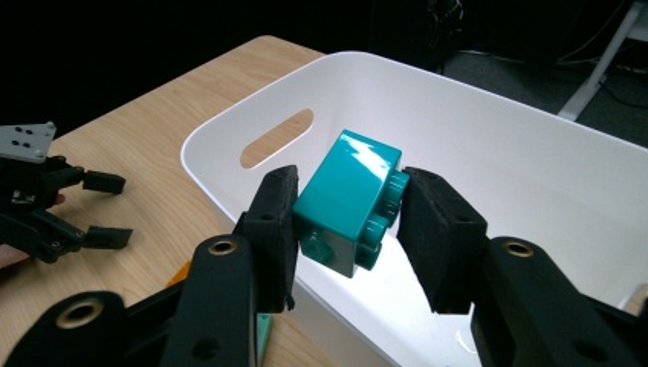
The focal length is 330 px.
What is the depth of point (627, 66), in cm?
161.8
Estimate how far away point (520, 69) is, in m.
1.701
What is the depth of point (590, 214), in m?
0.214
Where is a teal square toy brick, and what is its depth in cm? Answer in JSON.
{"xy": [347, 204], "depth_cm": 9.2}
